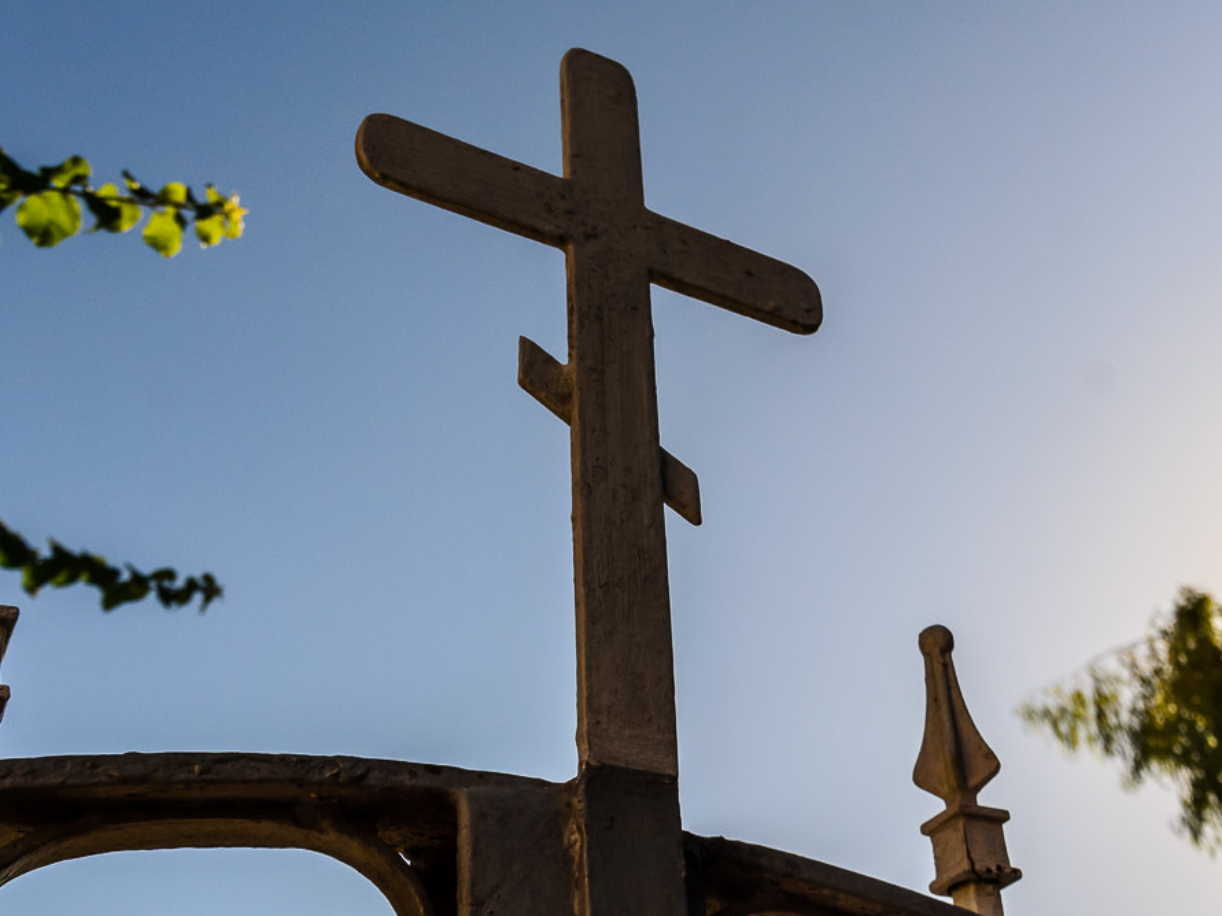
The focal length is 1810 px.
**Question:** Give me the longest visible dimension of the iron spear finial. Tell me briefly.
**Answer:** About 120 mm.

